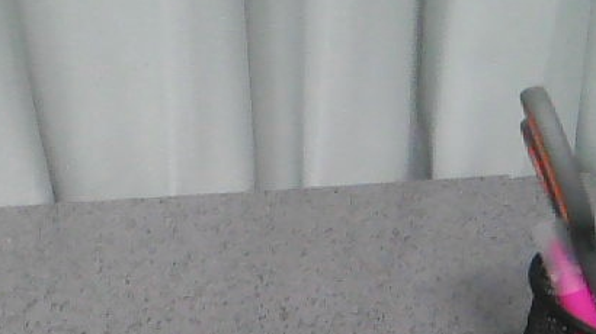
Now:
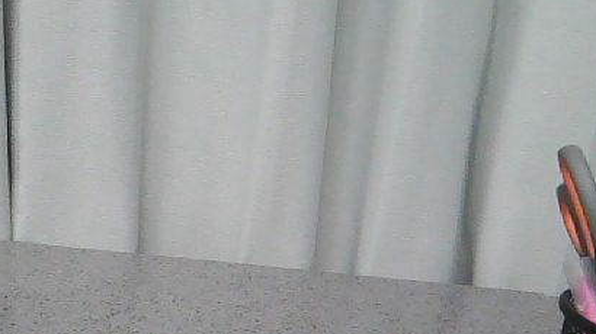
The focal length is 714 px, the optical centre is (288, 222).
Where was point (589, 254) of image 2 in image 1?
[561, 217]
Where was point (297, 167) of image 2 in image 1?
[219, 82]
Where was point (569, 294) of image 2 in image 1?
[539, 261]
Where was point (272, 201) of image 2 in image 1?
[197, 123]
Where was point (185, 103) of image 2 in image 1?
[71, 21]
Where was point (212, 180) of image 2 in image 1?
[124, 107]
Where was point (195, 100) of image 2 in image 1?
[82, 16]
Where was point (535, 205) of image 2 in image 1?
[495, 83]
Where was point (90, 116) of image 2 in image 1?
out of view
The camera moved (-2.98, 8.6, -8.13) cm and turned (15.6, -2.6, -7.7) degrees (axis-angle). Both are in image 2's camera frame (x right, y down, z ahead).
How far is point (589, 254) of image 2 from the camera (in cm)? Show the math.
Match in image 1: (561, 217)
Lens distortion: small
Without the rotation = (561, 217) rotated by (-15.6, 2.6, 7.7) degrees = (596, 459)
Parallax in y = 459 - 254 = 205 px
Pixels from centre = 459 - 222 = 237 px
Depth = (focal length × move down - pixels from centre × move ahead) / parallax = (714 × 8.6 - 237 × (-8.13)) / 205 = (6140.4 - (-1926.81)) / 205 = 8067.21 / 205 = 39.4 cm
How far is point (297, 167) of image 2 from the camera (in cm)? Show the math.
Match in image 1: (219, 82)
Lens distortion: small
Without the rotation = (219, 82) rotated by (-15.6, 2.6, 7.7) degrees = (259, 272)
Parallax in y = 272 - 167 = 105 px
Pixels from centre = 272 - 222 = 50 px
Depth = (focal length × move down - pixels from centre × move ahead) / parallax = (714 × 8.6 - 50 × (-8.13)) / 105 = (6140.4 - (-406.5)) / 105 = 6546.9 / 105 = 62.4 cm
